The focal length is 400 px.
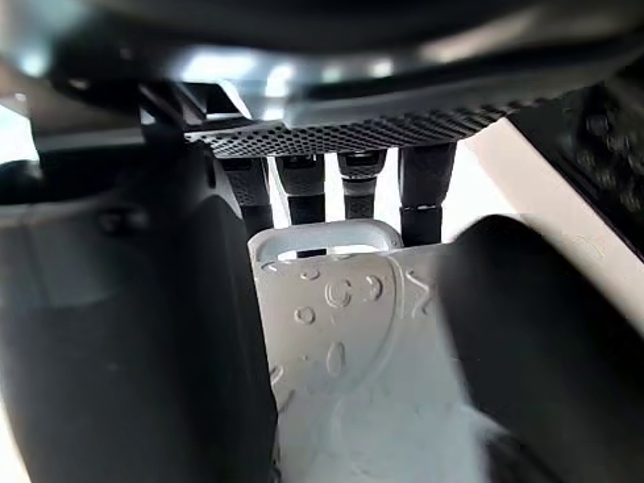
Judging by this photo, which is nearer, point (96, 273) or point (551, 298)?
point (96, 273)

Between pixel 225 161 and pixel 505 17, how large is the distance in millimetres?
94

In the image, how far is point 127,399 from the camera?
47mm

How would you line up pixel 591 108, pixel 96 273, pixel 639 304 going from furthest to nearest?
1. pixel 591 108
2. pixel 639 304
3. pixel 96 273

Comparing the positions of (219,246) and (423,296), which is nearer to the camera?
(219,246)

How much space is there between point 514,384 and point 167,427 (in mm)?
59

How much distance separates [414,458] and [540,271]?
0.148 ft

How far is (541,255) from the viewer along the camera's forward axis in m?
0.08

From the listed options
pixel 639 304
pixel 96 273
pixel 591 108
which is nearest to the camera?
pixel 96 273

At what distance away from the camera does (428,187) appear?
0.407ft

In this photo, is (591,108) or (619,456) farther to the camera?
(591,108)

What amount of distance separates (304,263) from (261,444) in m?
0.04

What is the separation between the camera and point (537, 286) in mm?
75

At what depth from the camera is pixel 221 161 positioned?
0.12 metres

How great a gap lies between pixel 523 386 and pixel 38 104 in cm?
8.6

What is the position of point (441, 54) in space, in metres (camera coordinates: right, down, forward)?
(0.014, -0.022, 0.049)

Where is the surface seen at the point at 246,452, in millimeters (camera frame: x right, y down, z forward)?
(-12, 33, 60)

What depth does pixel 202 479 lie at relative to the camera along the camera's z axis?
0.05 meters

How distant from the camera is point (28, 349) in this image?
0.146ft

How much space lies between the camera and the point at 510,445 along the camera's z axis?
0.237 ft

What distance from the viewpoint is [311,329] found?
0.09m

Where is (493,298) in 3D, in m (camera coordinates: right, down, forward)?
(0.033, 0.011, 0.077)
